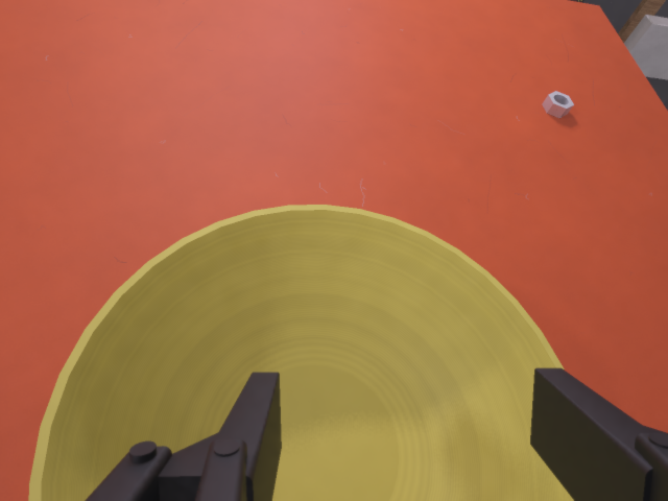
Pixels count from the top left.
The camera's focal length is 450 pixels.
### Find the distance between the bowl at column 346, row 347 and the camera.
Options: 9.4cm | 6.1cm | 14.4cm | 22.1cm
22.1cm

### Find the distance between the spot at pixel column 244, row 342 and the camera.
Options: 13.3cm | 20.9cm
20.9cm

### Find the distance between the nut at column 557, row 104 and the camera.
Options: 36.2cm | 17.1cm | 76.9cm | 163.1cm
36.2cm

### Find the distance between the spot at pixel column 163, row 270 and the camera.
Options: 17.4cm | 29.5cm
17.4cm

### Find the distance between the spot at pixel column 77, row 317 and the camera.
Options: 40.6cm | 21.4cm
21.4cm

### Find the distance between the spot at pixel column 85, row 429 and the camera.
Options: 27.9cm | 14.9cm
14.9cm

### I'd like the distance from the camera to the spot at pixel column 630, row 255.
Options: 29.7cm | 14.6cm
29.7cm

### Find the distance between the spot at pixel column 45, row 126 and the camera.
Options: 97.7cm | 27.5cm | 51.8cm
27.5cm

